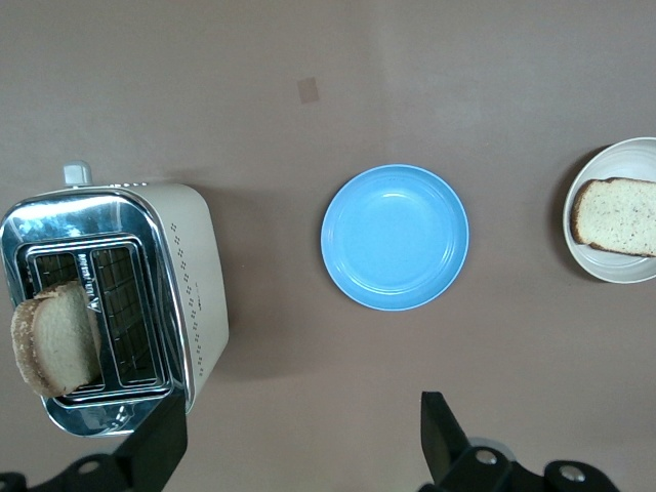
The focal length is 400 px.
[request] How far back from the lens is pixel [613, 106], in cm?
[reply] 53.1 centimeters
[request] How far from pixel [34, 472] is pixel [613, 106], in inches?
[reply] 39.2 inches
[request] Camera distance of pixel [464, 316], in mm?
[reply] 581 millimeters
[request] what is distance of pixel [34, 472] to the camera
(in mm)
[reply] 607 millimeters
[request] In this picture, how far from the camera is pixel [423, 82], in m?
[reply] 0.518 meters
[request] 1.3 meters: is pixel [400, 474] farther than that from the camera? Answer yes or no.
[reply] No
